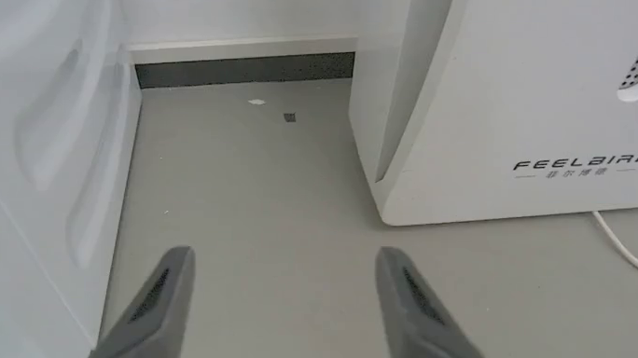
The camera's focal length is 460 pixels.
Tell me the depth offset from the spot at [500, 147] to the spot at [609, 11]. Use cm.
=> -9.0
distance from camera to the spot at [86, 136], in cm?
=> 43.0
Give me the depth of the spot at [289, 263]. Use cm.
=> 49.5
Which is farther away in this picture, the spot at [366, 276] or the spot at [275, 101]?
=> spot at [275, 101]
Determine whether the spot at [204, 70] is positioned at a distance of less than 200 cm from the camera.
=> yep
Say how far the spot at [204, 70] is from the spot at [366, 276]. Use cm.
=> 44.1
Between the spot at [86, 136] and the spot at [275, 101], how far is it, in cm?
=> 34.6
